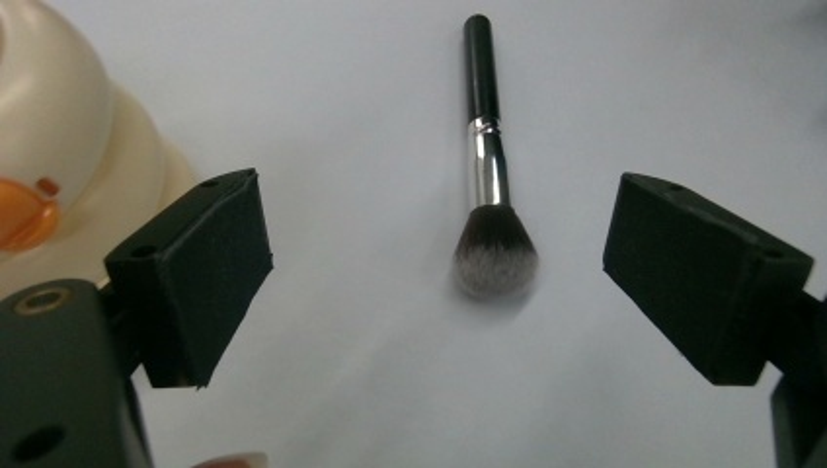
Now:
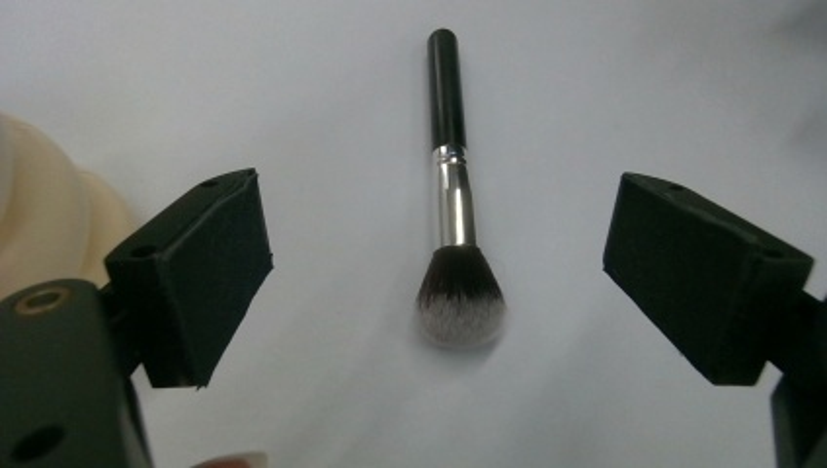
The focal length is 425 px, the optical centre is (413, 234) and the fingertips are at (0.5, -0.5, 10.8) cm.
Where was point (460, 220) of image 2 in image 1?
[496, 183]
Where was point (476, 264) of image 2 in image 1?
[511, 221]
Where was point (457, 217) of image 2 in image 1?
[492, 180]
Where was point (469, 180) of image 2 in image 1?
[503, 148]
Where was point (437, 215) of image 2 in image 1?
[474, 179]
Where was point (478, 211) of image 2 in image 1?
[512, 177]
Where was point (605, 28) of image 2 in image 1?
[632, 18]
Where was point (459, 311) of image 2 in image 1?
[496, 260]
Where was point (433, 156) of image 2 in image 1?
[469, 128]
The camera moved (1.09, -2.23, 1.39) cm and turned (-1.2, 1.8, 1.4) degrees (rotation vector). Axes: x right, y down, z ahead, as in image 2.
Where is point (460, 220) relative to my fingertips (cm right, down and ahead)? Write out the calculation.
Same point in image 1: (496, 183)
Lens distortion: small
Without the rotation = (496, 183) rotated by (1.2, -1.8, -1.4) degrees = (481, 172)
Parallax in y = 172 - 220 = -48 px
Pixels from centre = 172 - 234 = -62 px
Depth = (focal length * move down - pixels from centre * move ahead) / parallax = (425 * (-2.23) - (-62) * 1.39) / (-48) = (-947.75 - (-86.18)) / (-48) = -861.57 / (-48) = 17.9 cm
Right of the camera = (x - centre x) * depth / focal length = (460 - 413) * 17.9 / 425 = 2.0 cm
Down from the camera = (y - centre y) * depth / focal length = (220 - 234) * 17.9 / 425 = -0.6 cm
Offset = (right, down, depth) - fingertips = (2.0, -0.6, 17.9) - (0.5, -0.5, 10.8) = (1.5, -0.1, 7.1) cm
Between the fingers? no
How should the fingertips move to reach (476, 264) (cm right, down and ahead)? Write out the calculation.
Same point in image 1: (511, 221)
Lens distortion: small
Without the rotation = (511, 221) rotated by (1.2, -1.8, -1.4) degrees = (497, 210)
Parallax in y = 210 - 264 = -54 px
Pixels from centre = 210 - 234 = -24 px
Depth = (focal length * move down - pixels from centre * move ahead) / parallax = (425 * (-2.23) - (-24) * 1.39) / (-54) = (-947.75 - (-33.36)) / (-54) = -914.39 / (-54) = 16.9 cm
Right of the camera = (x - centre x) * depth / focal length = (476 - 413) * 16.9 / 425 = 2.5 cm
Down from the camera = (y - centre y) * depth / focal length = (264 - 234) * 16.9 / 425 = 1.2 cm
Offset = (right, down, depth) - fingertips = (2.5, 1.2, 16.9) - (0.5, -0.5, 10.8) = (2.0, 1.7, 6.1) cm
Between the fingers? no
